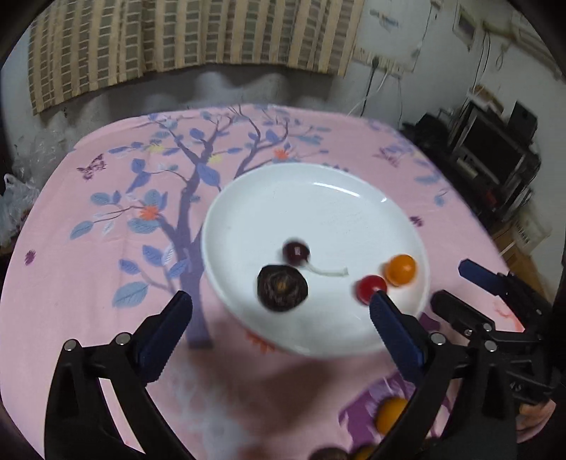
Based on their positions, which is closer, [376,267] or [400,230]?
[376,267]

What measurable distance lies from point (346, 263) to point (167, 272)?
0.194 meters

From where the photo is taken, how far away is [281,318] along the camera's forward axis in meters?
0.182

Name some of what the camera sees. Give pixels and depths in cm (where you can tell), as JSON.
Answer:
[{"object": "red cherry tomato", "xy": [369, 288], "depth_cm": 18.9}, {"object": "white plate", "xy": [318, 198], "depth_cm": 29.3}, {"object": "brown water chestnut", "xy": [282, 293]}, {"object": "dark cherry", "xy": [296, 252], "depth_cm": 20.3}]

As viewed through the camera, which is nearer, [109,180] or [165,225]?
[165,225]

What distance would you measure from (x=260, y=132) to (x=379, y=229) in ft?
0.920

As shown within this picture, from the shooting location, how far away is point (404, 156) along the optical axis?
46.1 cm

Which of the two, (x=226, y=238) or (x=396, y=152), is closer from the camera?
(x=226, y=238)

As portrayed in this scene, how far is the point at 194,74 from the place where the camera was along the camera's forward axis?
0.655 meters

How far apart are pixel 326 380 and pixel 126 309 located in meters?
0.197

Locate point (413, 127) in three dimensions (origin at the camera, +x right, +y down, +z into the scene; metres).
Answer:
(0.748, -0.592, 0.950)

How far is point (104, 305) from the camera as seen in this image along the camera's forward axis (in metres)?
0.157

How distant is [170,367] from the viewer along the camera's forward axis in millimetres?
143

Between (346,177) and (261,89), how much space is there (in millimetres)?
745

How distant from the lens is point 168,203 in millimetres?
254

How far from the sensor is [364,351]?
0.481ft

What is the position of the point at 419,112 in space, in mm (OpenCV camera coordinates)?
(863, -746, 992)

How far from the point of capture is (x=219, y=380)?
14.5cm
